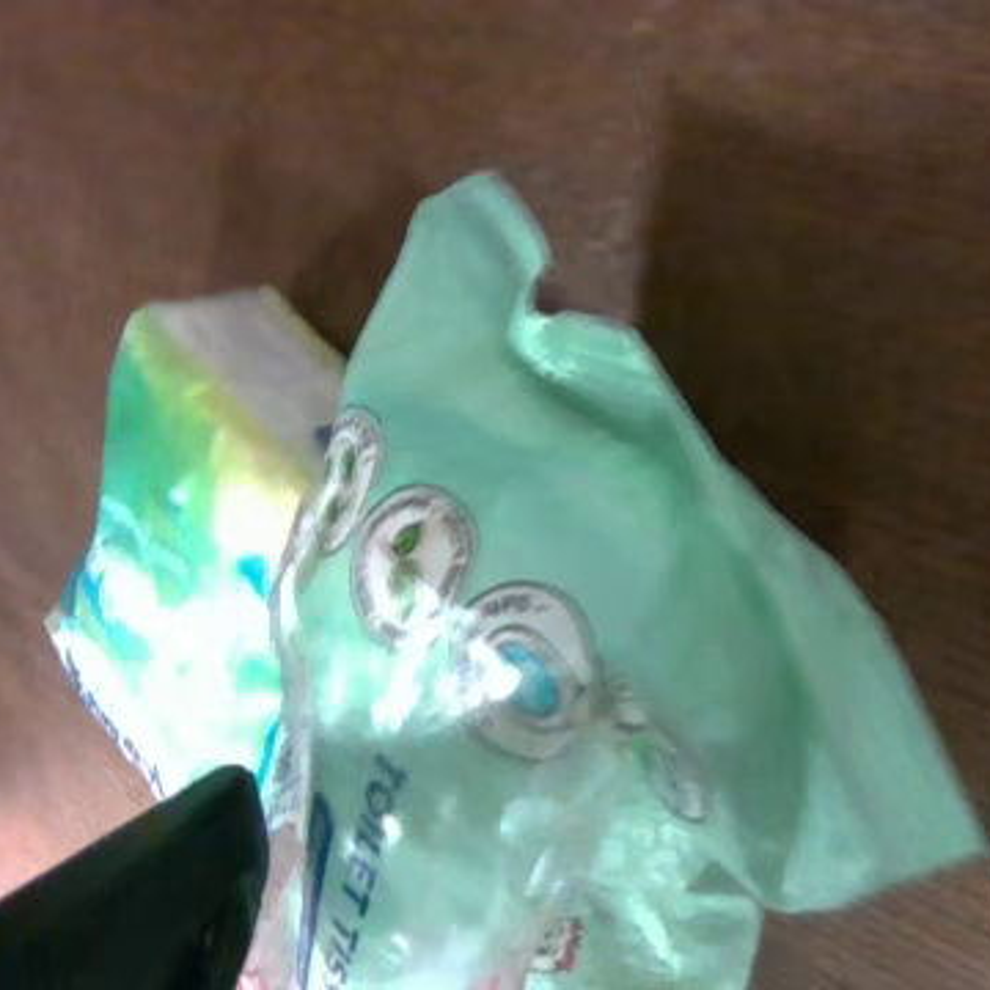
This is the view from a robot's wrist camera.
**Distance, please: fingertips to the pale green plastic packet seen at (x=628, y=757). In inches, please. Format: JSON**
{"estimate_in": 1.2}

